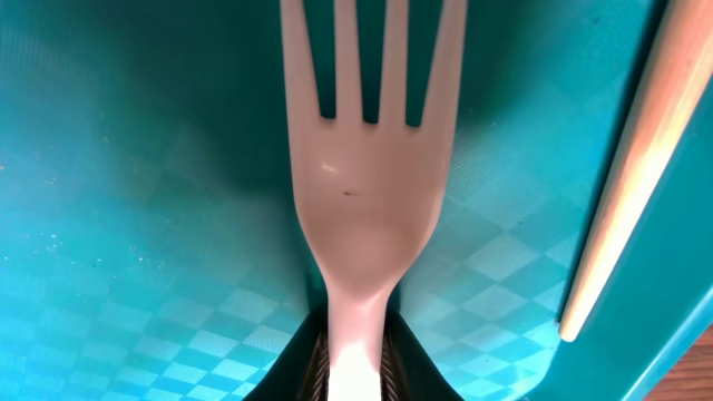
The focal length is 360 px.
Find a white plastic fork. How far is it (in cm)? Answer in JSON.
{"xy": [362, 201], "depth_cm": 6.5}
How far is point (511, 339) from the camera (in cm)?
10.4
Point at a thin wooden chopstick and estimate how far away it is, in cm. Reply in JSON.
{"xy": [635, 167], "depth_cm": 6.1}
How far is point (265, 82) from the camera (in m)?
0.06
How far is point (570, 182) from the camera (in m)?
0.07
